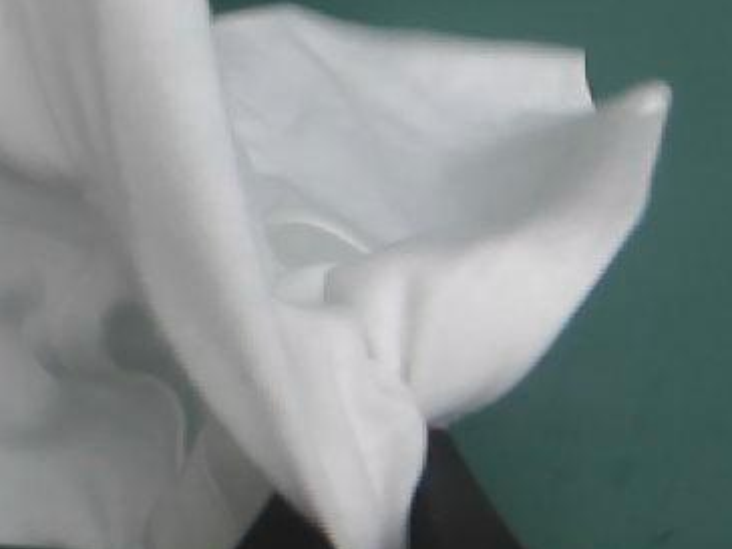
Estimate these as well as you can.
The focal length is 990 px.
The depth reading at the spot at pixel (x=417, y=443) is 11.1 cm.
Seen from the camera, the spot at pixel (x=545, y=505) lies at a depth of 34.8 cm.
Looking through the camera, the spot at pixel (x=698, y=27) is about 36.8 cm away.
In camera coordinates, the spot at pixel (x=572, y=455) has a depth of 35.0 cm.
